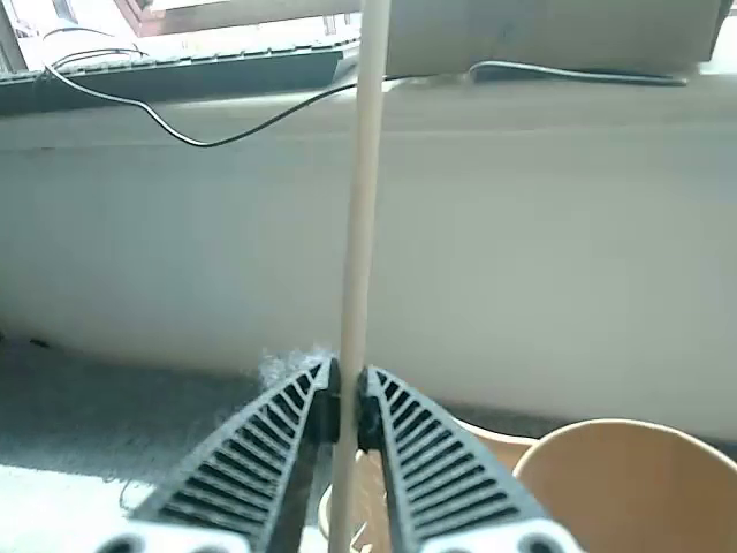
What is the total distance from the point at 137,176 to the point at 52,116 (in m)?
0.07

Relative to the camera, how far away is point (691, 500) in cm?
17.0

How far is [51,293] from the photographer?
1.869 ft

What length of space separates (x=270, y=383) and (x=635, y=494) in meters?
0.40

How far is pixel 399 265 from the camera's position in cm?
40.4

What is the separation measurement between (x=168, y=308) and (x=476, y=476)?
0.49 metres

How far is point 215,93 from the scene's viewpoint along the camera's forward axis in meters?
0.35

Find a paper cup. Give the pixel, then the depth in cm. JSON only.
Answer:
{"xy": [635, 483], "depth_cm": 18.3}

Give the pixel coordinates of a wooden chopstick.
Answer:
(369, 174)

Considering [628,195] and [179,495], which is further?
[628,195]

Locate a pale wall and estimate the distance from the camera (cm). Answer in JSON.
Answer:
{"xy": [518, 230], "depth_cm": 35.6}

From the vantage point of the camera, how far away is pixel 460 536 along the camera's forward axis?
7.7 cm

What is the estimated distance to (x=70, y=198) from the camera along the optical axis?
1.587ft

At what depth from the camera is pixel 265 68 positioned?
337 millimetres

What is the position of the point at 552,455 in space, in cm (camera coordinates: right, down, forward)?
(6.0, 6.2, 18.2)

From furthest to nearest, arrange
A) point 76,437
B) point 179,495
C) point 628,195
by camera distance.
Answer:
point 76,437, point 628,195, point 179,495

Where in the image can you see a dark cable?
(209, 144)

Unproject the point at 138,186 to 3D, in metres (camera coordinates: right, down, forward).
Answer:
(-0.209, -0.078, 0.448)

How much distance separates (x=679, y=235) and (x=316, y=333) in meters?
0.30

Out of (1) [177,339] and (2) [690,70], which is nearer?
(2) [690,70]

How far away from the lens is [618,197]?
1.056 feet
